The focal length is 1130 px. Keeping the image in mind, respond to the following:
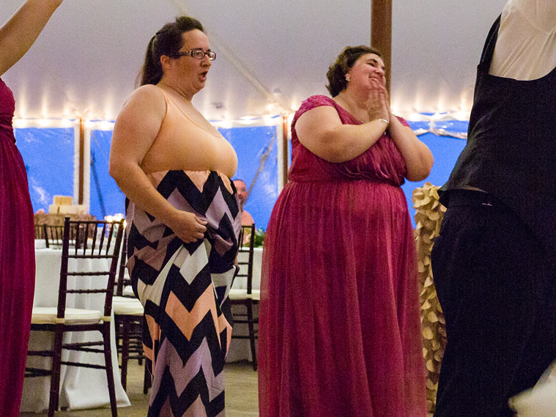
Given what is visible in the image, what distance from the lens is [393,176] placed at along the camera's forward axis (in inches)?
155

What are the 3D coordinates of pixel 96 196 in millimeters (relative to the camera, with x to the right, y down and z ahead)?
(-2569, -176, 16507)

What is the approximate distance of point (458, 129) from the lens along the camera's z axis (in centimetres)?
1408

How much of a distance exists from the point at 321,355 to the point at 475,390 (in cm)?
165

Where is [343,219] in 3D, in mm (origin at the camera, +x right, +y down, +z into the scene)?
(224, 38, 3854)

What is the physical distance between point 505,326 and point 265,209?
13397 mm

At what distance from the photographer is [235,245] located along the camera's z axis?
3409mm

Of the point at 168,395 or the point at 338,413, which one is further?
the point at 338,413

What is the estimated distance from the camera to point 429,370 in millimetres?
4902

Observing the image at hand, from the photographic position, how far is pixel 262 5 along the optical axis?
43.0 feet

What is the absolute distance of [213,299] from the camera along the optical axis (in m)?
3.38

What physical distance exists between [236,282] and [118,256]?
8.86 ft

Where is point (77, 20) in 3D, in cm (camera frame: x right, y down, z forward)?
(-241, -228, 1407)

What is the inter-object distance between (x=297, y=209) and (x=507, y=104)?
5.75 ft

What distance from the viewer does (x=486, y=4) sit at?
1232 cm

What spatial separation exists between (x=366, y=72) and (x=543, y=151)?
1693 mm

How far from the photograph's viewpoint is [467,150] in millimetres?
2292

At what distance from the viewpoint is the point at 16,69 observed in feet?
48.3

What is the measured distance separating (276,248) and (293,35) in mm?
9933
